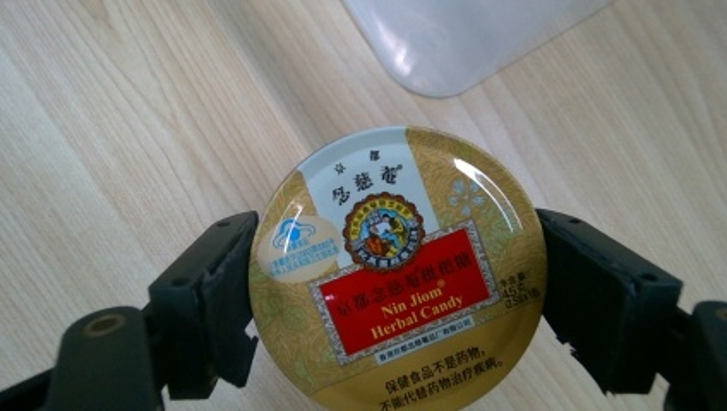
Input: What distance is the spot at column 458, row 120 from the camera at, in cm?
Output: 17.5cm
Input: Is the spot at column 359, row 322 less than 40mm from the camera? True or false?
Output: False
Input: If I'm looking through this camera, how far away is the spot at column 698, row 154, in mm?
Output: 194mm
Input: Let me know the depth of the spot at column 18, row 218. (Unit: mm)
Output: 145mm
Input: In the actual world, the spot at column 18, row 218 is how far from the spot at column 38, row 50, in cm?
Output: 6.8cm
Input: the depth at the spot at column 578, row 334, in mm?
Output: 76mm
